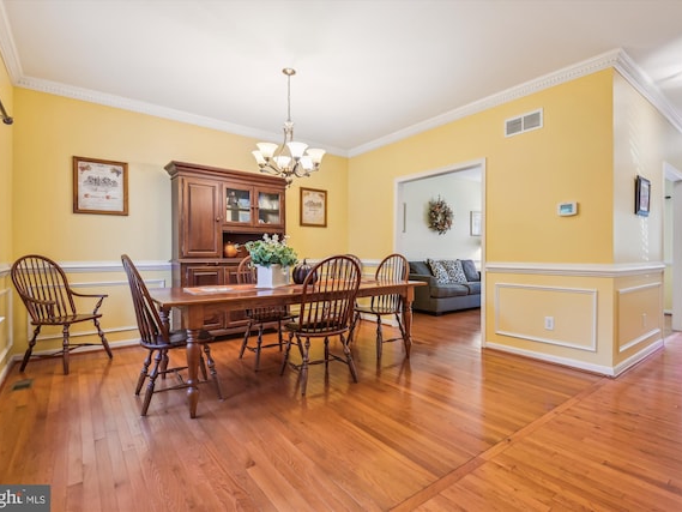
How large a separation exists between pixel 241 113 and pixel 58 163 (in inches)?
73.7

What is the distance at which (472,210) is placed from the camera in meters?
7.47

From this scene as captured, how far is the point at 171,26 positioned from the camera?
101 inches

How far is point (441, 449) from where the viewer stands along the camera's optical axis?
181cm

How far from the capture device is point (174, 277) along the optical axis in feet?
13.1

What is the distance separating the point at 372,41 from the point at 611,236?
97.0 inches

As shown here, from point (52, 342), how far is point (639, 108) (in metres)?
5.94

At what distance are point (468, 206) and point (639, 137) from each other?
165 inches

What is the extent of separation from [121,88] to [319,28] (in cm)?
223

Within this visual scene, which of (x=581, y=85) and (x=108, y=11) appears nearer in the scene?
(x=108, y=11)

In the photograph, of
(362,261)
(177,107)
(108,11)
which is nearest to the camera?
(108,11)

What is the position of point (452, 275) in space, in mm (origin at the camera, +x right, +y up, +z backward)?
(1997, -345, -6251)

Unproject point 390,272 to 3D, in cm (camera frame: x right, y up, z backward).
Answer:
(61, -21, -430)

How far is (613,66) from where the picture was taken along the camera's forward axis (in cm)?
278

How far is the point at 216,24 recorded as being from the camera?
2.52 m

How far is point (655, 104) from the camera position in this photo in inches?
136

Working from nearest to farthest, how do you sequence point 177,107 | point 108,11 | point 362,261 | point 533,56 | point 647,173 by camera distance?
point 108,11 → point 533,56 → point 647,173 → point 177,107 → point 362,261

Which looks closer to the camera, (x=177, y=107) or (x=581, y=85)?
(x=581, y=85)

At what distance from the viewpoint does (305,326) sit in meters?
2.64

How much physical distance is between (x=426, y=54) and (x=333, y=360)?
8.76 ft

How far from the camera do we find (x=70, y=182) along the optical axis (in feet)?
11.8

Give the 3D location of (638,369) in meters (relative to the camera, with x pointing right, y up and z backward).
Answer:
(2.58, -0.99, -2.99)

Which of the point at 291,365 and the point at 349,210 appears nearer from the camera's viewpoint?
the point at 291,365
